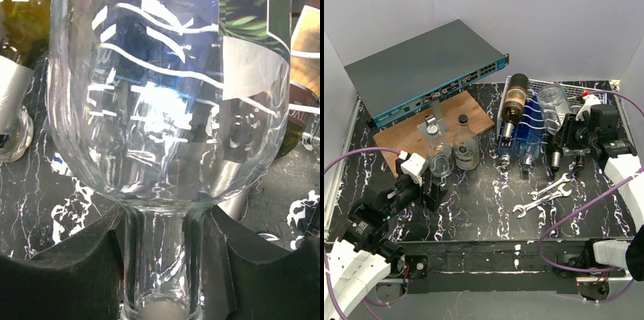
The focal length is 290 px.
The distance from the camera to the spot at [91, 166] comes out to 10.1 cm.
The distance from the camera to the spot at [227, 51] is 9.0 cm.
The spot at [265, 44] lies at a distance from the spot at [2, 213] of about 42.6 cm.
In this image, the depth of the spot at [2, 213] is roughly 41.4 cm.
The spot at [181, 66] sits 8.9 cm from the camera.
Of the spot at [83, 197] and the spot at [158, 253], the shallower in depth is the spot at [158, 253].
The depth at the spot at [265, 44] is 9.3 cm.
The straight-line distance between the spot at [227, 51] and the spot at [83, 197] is 31.6 cm.
